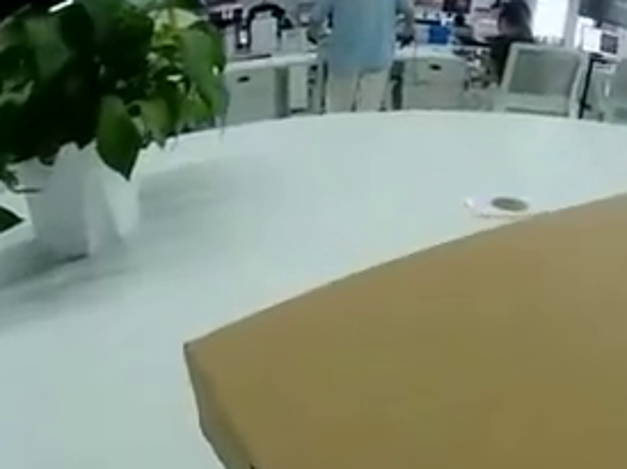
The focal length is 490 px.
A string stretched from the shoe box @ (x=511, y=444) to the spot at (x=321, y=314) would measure 0.076 m.
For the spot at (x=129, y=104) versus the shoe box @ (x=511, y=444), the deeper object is the spot at (x=129, y=104).
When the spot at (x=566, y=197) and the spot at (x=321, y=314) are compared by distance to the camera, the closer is the spot at (x=321, y=314).
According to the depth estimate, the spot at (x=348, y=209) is 0.509 m from the camera.
